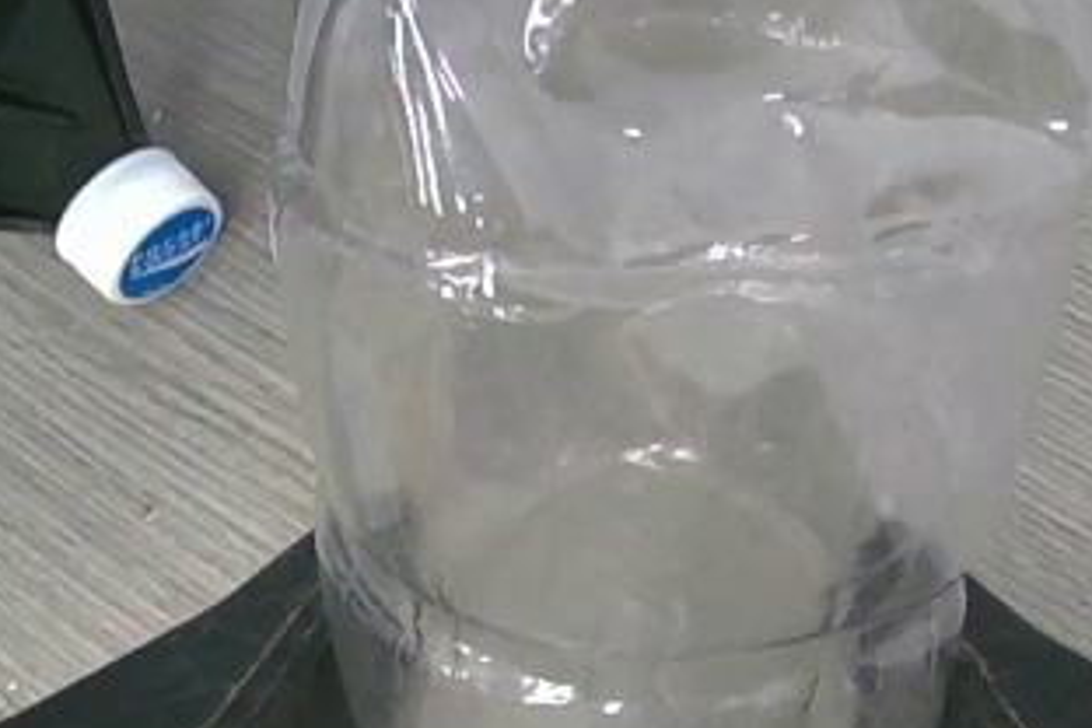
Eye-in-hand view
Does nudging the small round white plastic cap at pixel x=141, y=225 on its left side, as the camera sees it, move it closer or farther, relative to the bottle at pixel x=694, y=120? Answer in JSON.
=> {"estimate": "closer"}
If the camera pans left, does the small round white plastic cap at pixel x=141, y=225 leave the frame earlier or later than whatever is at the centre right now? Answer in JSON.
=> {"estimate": "later"}
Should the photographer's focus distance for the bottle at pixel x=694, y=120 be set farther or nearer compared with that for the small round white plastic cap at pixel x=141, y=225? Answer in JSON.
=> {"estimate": "nearer"}
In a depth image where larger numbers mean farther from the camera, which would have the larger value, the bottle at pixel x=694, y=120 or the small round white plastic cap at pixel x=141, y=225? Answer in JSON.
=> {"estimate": "the small round white plastic cap"}
